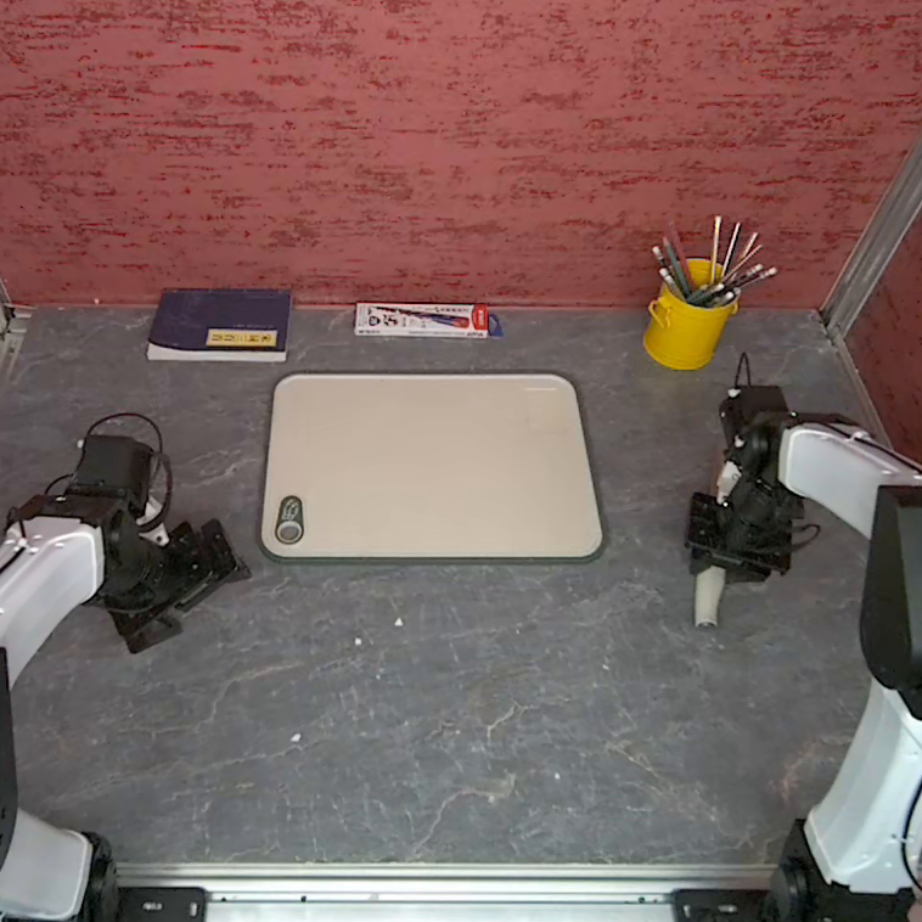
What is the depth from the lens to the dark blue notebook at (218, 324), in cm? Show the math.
True size: about 18.4 cm
Opposite edges: (151, 324), (285, 324)
Size in the image = 285 - 151 = 134 px
Focal length: about 880 px
Distance from the camera = focal length * true size / size in the image = 880 * 18.4 / 134 = 120.8 cm
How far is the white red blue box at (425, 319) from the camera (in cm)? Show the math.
True size: about 21.1 cm
Opposite edges: (349, 319), (501, 319)
Size in the image = 501 - 349 = 152 px
Distance from the camera = focal length * true size / size in the image = 880 * 21.1 / 152 = 122.2 cm
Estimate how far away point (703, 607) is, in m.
0.933
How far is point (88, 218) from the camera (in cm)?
114.9
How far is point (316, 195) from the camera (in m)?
1.123
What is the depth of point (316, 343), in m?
1.205
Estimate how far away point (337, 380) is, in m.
1.153
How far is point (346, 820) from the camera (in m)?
0.816
